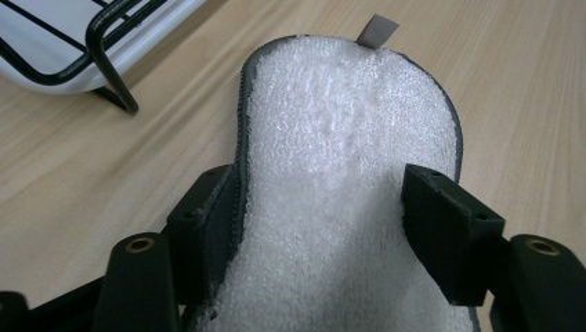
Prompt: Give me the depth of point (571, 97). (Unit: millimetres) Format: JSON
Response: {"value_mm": 166}

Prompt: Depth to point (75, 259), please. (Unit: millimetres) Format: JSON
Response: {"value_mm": 100}

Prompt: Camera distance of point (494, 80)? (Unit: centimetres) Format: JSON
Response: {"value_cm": 16.2}

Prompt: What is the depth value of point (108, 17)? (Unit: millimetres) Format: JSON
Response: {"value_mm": 85}

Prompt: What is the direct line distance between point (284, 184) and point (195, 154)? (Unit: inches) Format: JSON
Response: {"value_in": 1.8}

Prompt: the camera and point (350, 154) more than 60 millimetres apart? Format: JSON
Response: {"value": true}

